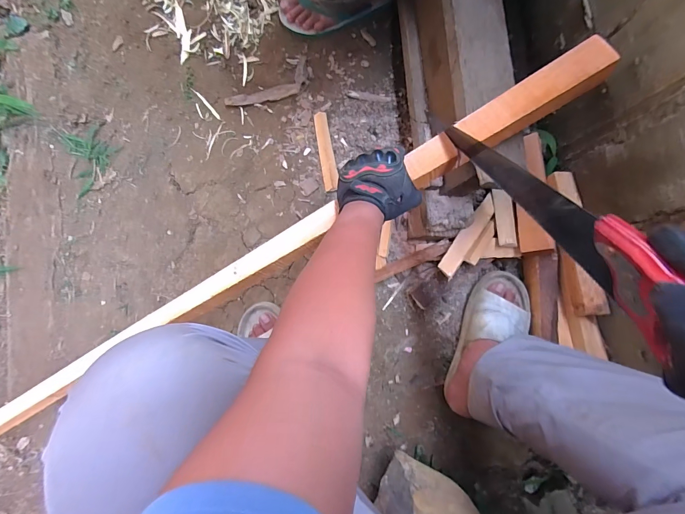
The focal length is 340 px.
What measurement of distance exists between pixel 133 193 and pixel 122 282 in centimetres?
20.3

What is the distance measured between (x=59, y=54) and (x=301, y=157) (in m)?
0.620

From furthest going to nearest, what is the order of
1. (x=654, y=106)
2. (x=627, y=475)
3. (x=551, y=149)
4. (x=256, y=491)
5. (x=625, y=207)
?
(x=551, y=149) > (x=625, y=207) > (x=654, y=106) > (x=627, y=475) > (x=256, y=491)

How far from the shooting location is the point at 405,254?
2.442ft

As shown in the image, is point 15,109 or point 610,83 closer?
point 610,83

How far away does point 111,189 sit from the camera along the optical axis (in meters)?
0.781

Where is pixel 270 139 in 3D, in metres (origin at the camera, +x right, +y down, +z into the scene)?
(-0.164, -0.268, 0.781)

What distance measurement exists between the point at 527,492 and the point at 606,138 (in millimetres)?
684

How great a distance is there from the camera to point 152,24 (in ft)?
2.557

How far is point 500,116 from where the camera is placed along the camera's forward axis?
0.481 m

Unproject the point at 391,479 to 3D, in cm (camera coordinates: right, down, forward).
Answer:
(8.5, 38.8, 59.6)

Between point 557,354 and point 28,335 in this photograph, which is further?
point 28,335

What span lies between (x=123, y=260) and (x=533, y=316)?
869 millimetres

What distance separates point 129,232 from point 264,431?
2.388ft

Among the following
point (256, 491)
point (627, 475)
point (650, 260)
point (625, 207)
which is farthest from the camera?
point (625, 207)

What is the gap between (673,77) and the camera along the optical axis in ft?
1.554

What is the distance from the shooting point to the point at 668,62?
478 mm

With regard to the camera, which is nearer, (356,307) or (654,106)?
(356,307)

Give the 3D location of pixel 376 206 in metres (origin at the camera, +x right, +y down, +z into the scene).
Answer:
(0.043, -0.064, 0.428)

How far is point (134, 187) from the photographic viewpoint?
0.778 m

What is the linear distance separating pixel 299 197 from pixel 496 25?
0.482 m

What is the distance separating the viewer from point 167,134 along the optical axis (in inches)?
31.03

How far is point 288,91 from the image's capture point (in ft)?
2.554
